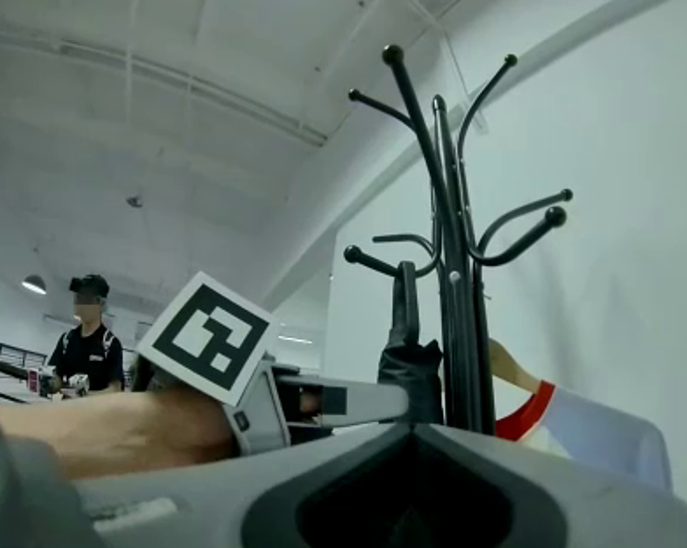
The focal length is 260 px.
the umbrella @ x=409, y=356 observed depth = 0.25 meters
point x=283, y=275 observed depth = 2.60 meters
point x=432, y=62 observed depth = 1.18 meters
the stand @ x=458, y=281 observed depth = 0.28 meters
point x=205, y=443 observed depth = 0.14 meters
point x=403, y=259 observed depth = 0.98 meters
